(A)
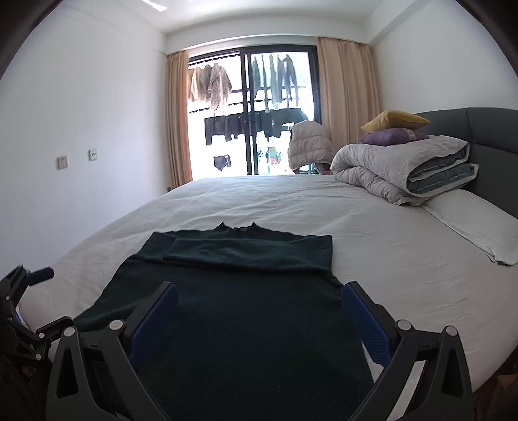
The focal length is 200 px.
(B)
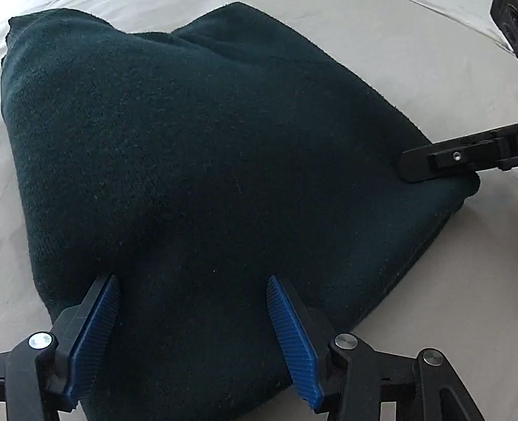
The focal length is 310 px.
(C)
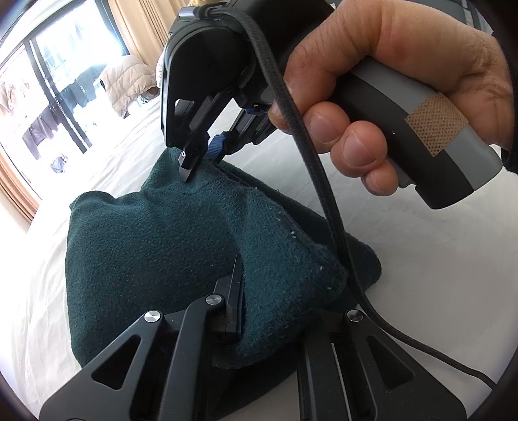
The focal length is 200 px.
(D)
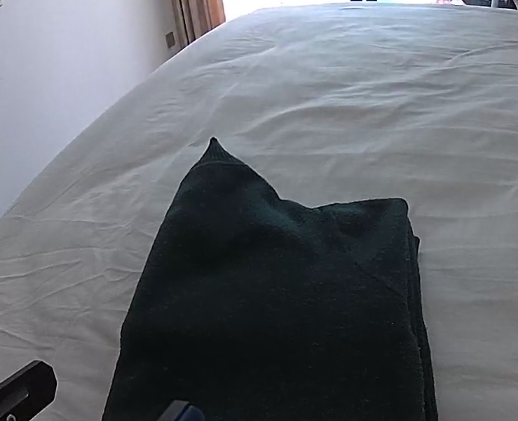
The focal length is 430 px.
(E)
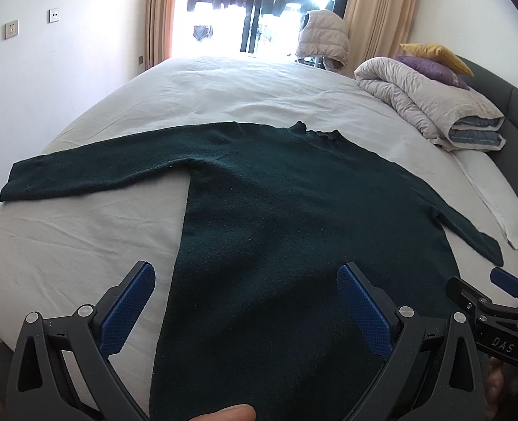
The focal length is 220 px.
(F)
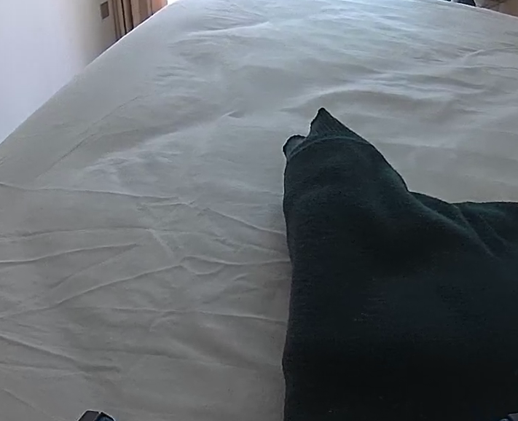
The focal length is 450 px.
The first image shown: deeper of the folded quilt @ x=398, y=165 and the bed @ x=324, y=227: folded quilt
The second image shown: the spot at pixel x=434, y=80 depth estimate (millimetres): 331
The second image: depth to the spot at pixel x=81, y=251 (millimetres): 115
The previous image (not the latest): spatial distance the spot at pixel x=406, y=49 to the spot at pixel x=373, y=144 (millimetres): 1325
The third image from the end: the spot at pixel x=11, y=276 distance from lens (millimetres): 515
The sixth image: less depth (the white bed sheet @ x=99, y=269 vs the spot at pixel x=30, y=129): white bed sheet @ x=99, y=269
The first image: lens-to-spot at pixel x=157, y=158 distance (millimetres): 2361
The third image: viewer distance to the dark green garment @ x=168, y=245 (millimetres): 140
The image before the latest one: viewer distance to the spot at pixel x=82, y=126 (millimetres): 438
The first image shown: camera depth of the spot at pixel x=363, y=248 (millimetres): 491
